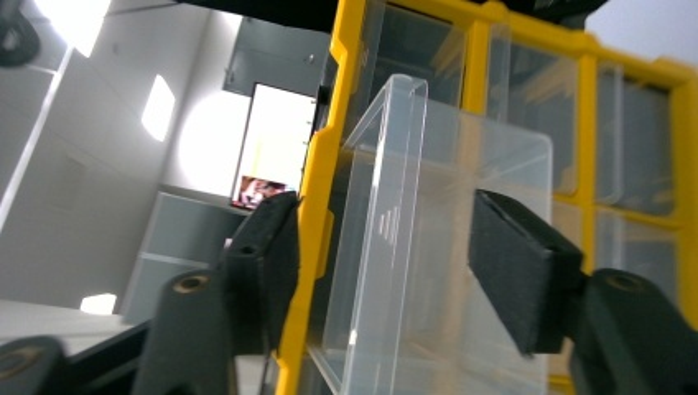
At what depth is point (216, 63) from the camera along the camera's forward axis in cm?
384.8

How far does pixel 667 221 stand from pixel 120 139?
3535 mm

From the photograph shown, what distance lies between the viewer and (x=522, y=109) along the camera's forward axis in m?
0.268

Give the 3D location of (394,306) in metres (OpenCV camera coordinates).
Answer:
(0.014, 0.035, 0.116)

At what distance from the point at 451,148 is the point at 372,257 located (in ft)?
0.200

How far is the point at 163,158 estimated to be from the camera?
3668mm

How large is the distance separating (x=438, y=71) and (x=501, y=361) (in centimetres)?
20.1

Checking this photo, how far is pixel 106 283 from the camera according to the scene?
10.157ft

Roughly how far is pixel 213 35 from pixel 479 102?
430.7cm

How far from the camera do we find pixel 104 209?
295.4 cm

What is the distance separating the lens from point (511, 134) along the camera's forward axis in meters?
0.157

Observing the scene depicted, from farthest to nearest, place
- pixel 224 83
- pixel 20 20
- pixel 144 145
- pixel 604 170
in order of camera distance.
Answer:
1. pixel 224 83
2. pixel 144 145
3. pixel 20 20
4. pixel 604 170

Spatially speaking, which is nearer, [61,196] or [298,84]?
[61,196]

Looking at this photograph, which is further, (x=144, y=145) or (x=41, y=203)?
(x=144, y=145)

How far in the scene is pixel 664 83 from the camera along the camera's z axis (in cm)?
29.6

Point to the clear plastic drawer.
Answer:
(395, 247)

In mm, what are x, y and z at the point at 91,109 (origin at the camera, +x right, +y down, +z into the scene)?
(-1934, -660, 2650)

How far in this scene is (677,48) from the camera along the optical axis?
1.064 ft
